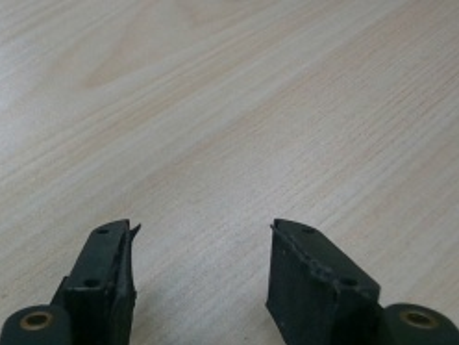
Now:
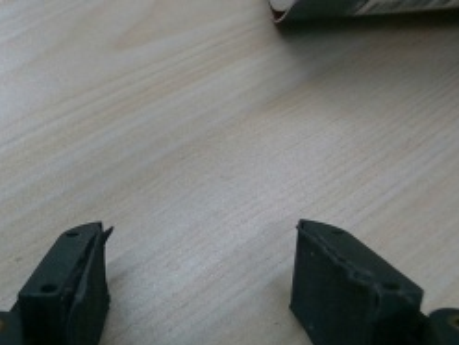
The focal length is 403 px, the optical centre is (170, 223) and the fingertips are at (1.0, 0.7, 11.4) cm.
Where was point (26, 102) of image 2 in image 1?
[7, 147]
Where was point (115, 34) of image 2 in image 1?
[86, 73]
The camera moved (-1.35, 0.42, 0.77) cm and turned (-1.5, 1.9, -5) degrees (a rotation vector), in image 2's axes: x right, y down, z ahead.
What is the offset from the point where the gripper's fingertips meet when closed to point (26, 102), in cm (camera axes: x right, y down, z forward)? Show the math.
Same point in image 1: (7, 147)
Lens distortion: small
Corrected for the turn = (7, 147) rotated by (1.5, -1.9, 5) degrees = (-2, 120)
Shift in x = -2 − 26 = -28 px
Pixels from centre = -2 − 170 = -172 px
Depth = (focal length × move right − pixels from centre × move ahead) / shift = (403 × (-1.35) − (-172) × 0.77) / (-28) = (-544.05 − (-132.44)) / (-28) = -411.61 / (-28) = 14.7 cm
Right of the camera = (x − centre x) × depth / focal length = (26 − 170) × 14.7 / 403 = -5.3 cm
Down from the camera = (y − centre y) × depth / focal length = (102 − 223) × 14.7 / 403 = -4.4 cm
From the fingertips = (right, down, depth) − fingertips = (-5.3, -4.4, 14.7) − (1.0, 0.7, 11.4) = (-6.3, -5.1, 3.3) cm
If I closed now, would that point be between the fingertips? no
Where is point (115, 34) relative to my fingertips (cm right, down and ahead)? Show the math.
Same point in image 1: (86, 73)
Lens distortion: small
Corrected for the turn = (86, 73) rotated by (1.5, -1.9, 5) degrees = (85, 52)
Shift in x = 85 − 115 = -30 px
Pixels from centre = 85 − 170 = -85 px
Depth = (focal length × move right − pixels from centre × move ahead) / shift = (403 × (-1.35) − (-85) × 0.77) / (-30) = (-544.05 − (-65.45)) / (-30) = -478.6 / (-30) = 16.0 cm
Right of the camera = (x − centre x) × depth / focal length = (115 − 170) × 16.0 / 403 = -2.2 cm
Down from the camera = (y − centre y) × depth / focal length = (34 − 223) × 16.0 / 403 = -7.5 cm
From the fingertips = (right, down, depth) − fingertips = (-2.2, -7.5, 16.0) − (1.0, 0.7, 11.4) = (-3.2, -8.2, 4.6) cm
If I closed now, would that point be between the fingertips? no
